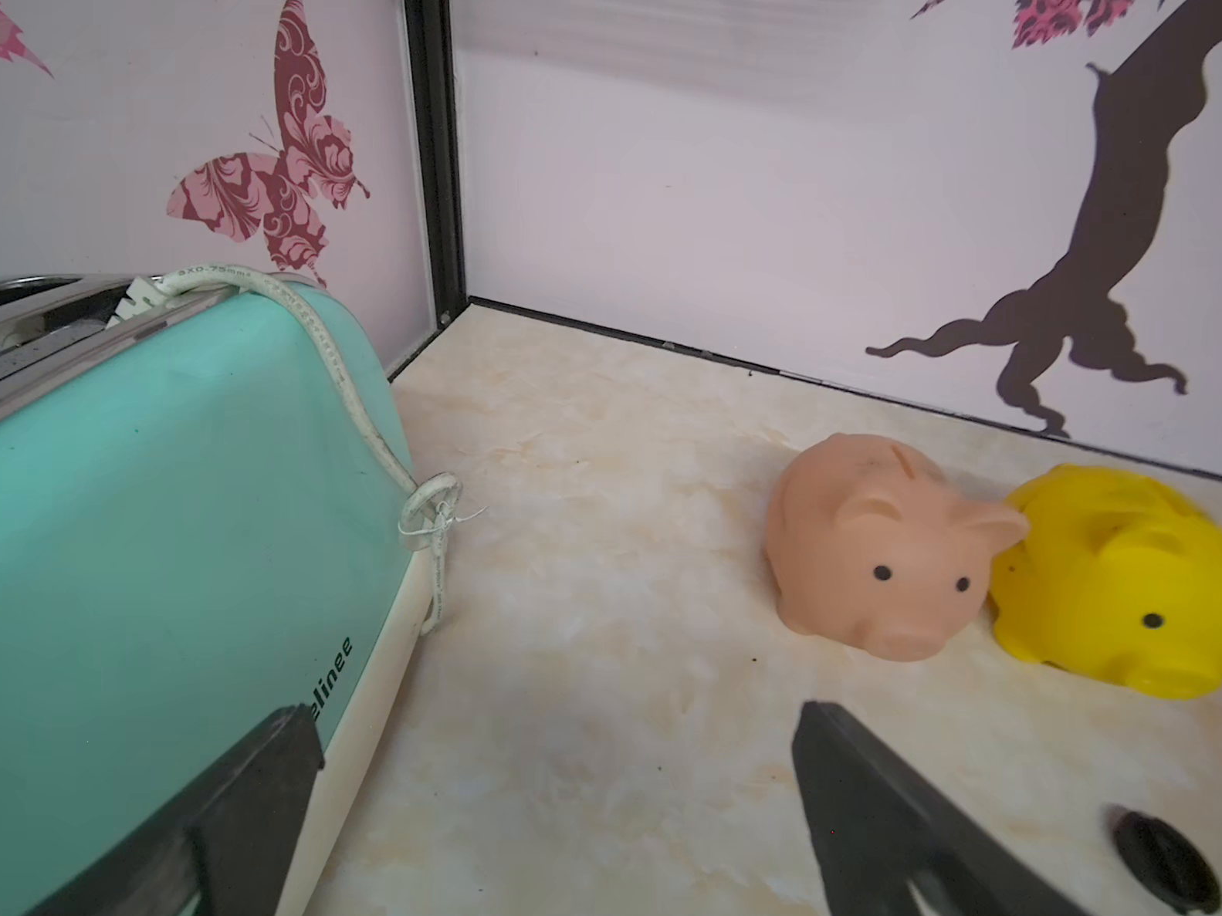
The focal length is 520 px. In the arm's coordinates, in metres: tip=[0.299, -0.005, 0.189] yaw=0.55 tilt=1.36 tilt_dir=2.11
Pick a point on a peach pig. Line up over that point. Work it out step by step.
Peach pig: pixel (878, 545)
Where the gripper would land: below the image
Error right in the image ≈ 0.164 m
Error up in the image ≈ 0.124 m
Image right, in the arm's axes = (cos(yaw), sin(yaw)) = (cos(0.55), sin(0.55)) = (0.853, 0.523)
Image up, in the arm's axes = (-sin(yaw), cos(yaw)) = (-0.523, 0.853)
Move = error right × image right + error up × image up = 0.164 × (0.853, 0.523) + 0.124 × (-0.523, 0.853) = (0.075, 0.192) m
New position = tip + move = (0.299, -0.005) + (0.075, 0.192) = (0.374, 0.187) m
Distance to move = √(0.075² + 0.192²) = 0.206 m
Lined up before the move (within 0.02 m)? 0.206 ≥ 0.02, so no
